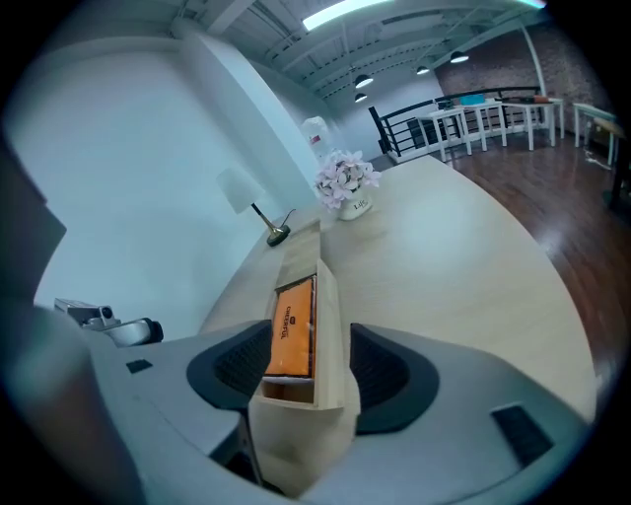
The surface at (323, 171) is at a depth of 39.8 centimeters.
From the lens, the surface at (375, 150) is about 400.5 centimeters away.
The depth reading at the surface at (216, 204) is 70.8 centimeters.
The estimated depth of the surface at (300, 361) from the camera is 15.7 centimeters.
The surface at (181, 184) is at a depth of 55.2 centimeters.
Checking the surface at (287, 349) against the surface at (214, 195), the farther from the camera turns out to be the surface at (214, 195).
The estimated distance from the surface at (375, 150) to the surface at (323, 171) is 503.5 centimeters.
